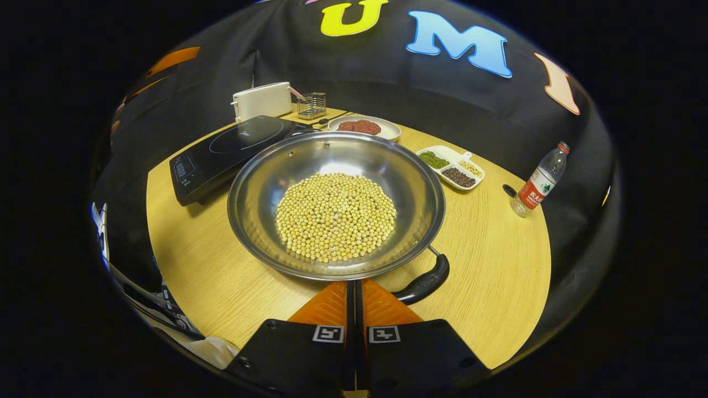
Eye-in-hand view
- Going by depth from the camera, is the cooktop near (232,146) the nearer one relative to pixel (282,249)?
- Nope
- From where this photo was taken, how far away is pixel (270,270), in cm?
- Approx. 18.5 cm
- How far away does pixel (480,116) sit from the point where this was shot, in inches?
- Approx. 15.6 in
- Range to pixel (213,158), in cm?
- Approx. 26.7 cm
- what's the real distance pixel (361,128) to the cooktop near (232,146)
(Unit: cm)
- Approx. 33.0 cm
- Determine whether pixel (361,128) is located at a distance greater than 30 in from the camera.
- Nope
